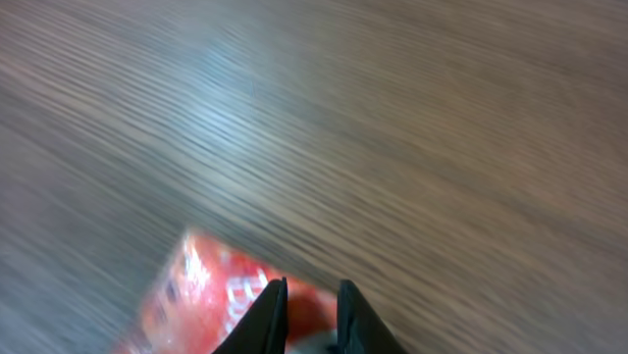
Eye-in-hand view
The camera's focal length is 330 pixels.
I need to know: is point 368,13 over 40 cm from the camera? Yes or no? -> no
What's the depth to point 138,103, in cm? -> 15.8 cm
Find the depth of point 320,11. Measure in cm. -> 15.5 cm
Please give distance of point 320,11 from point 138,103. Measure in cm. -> 9.8 cm
